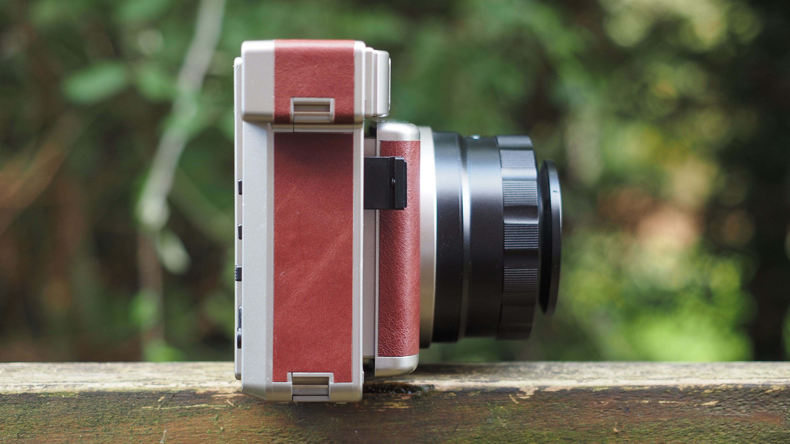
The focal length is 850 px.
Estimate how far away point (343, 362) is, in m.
0.27
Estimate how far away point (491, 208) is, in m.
0.30
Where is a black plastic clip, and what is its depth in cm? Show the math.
Position in the image: (385, 183)
Edge pixels: (385, 157), (385, 208)
Size in the image = 208 - 157 = 51 px
Real size ~ 1.7 cm
Distance from the camera = focal length * real size / size in the image = 850 * 1.7 / 51 = 28.3 cm
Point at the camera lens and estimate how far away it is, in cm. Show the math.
Position in the image: (487, 236)
Edge pixels: (485, 336), (488, 137)
Size in the image = sqrt((488 - 485)**2 + (336 - 137)**2) = 199 px
Real size ~ 7.0 cm
Distance from the camera = focal length * real size / size in the image = 850 * 7.0 / 199 = 29.9 cm
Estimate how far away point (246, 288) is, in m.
0.26
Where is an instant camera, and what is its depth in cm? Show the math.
Position in the image: (373, 227)
Edge pixels: (234, 65), (496, 337)
Size in the image = sqrt((496 - 234)**2 + (337 - 65)**2) = 378 px
Real size ~ 11.9 cm
Distance from the camera = focal length * real size / size in the image = 850 * 11.9 / 378 = 26.8 cm
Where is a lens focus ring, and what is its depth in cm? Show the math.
Position in the image: (519, 237)
Edge pixels: (519, 136), (519, 338)
Size in the image = 338 - 136 = 202 px
Real size ~ 7.1 cm
Distance from the camera = focal length * real size / size in the image = 850 * 7.1 / 202 = 29.9 cm
